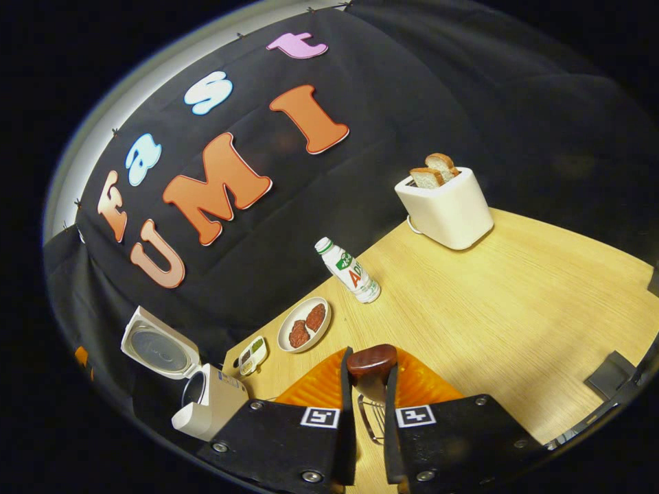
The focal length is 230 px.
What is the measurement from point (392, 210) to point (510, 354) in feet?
2.004

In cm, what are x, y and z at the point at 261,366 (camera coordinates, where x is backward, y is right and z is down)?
(-56.0, -22.5, 40.8)

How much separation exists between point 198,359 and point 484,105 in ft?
3.924

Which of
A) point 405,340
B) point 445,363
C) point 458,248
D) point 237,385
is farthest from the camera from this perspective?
point 237,385

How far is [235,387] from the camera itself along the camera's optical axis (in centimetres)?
45.8

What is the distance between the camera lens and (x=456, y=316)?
0.292 metres

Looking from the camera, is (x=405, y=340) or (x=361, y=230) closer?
(x=405, y=340)

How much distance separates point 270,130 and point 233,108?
19.4 cm

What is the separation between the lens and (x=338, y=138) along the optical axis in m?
0.618

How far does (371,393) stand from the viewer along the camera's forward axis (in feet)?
0.346

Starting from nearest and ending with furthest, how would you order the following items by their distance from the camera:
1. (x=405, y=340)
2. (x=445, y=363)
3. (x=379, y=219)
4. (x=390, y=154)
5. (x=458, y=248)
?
(x=445, y=363) < (x=405, y=340) < (x=458, y=248) < (x=390, y=154) < (x=379, y=219)

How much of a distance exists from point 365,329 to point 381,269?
203 mm

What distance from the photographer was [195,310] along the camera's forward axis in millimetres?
908

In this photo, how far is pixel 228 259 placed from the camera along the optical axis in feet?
2.560

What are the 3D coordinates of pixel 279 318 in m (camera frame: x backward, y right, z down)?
(-0.758, -0.191, 0.292)

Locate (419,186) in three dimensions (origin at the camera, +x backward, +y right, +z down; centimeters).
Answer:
(-43.4, 19.0, -15.1)

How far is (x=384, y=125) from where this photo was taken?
0.591 meters

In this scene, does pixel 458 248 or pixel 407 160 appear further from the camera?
pixel 407 160

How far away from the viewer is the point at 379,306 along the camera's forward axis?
44.8cm

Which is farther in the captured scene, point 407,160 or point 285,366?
point 407,160

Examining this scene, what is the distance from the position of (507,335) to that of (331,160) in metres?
0.677

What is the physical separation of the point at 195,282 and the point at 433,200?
942mm

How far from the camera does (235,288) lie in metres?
0.834
